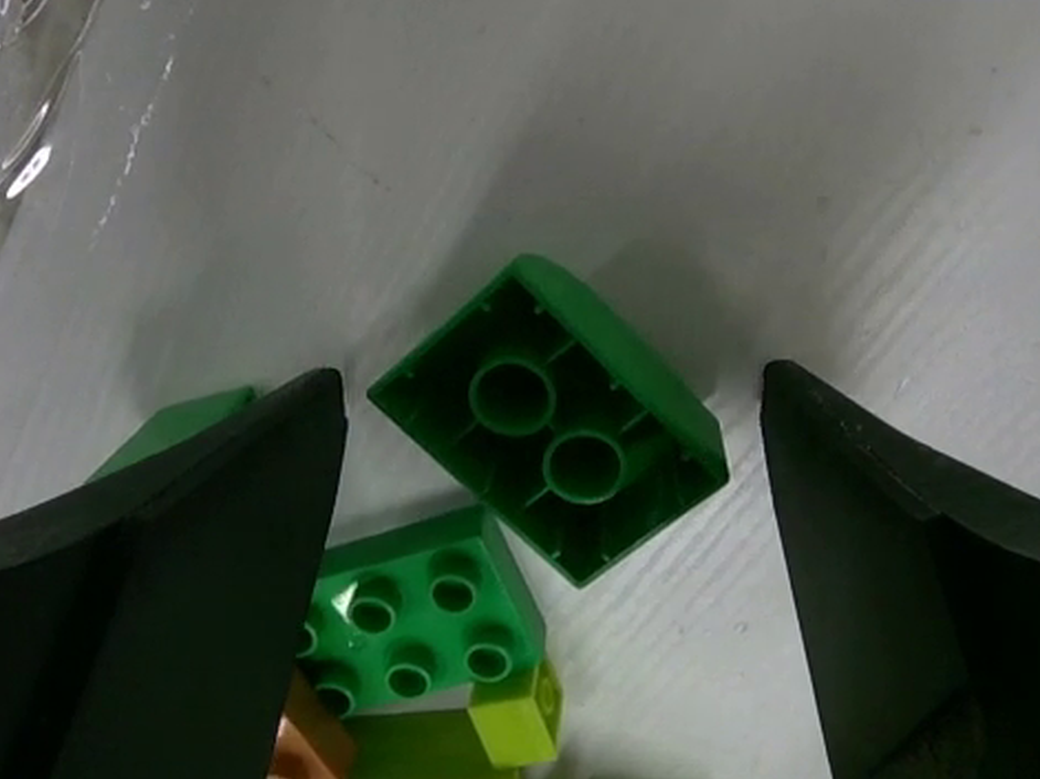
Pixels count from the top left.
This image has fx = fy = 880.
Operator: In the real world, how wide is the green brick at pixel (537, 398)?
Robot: roughly 46 mm
